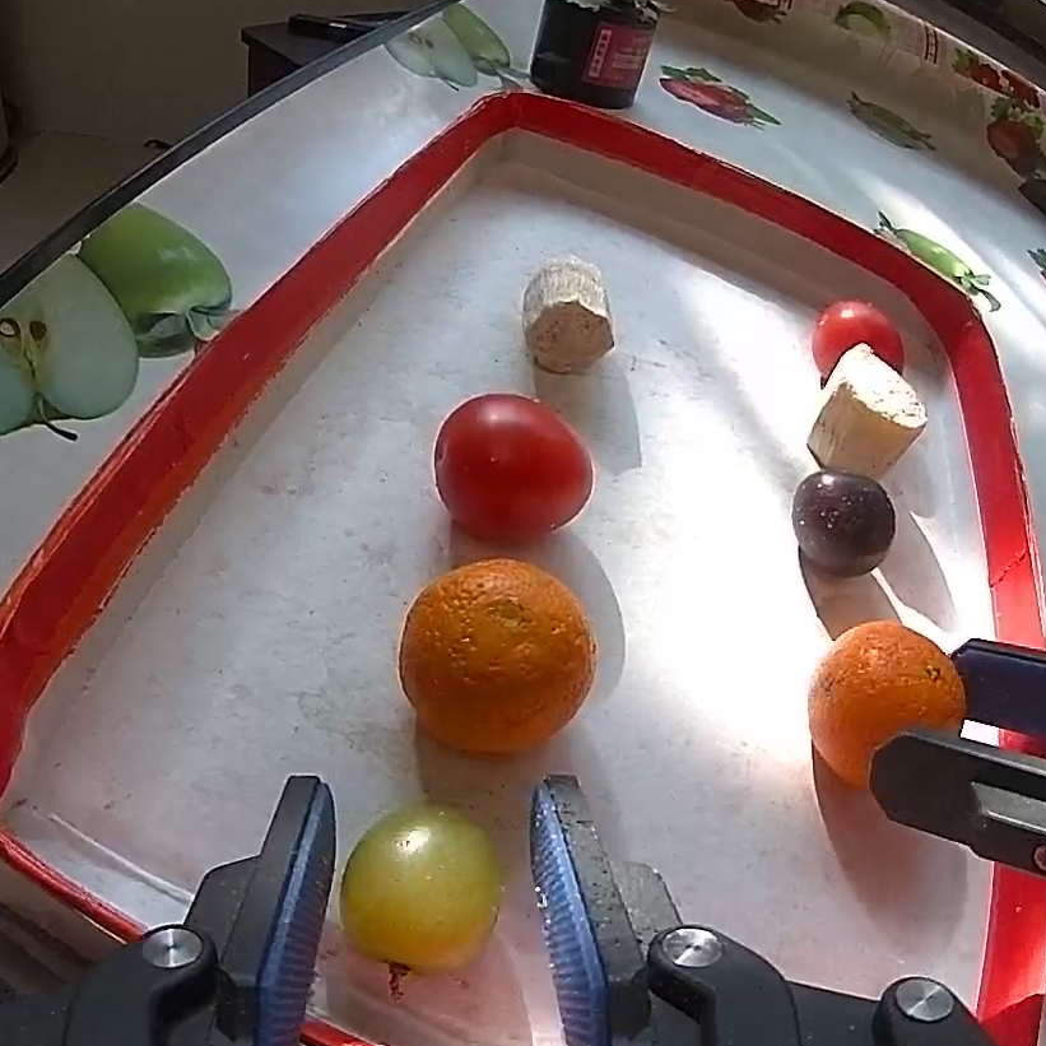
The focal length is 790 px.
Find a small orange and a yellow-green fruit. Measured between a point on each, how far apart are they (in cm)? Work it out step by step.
Small orange: at (493, 649), depth ≈ 12.9 cm
Yellow-green fruit: at (422, 884), depth ≈ 10.6 cm
Gap across the image ≈ 3.4 cm
Depth gap = 12.9 − 10.6 = 2.3 cm
Distance = √(gap across the image² + depth gap²) = √(3.4² + 2.3²) = 4.1 cm
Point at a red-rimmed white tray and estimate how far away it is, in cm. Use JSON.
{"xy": [196, 637], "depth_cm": 15.5}
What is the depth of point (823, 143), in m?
0.373
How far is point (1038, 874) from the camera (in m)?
0.096
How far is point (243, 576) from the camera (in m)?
0.164
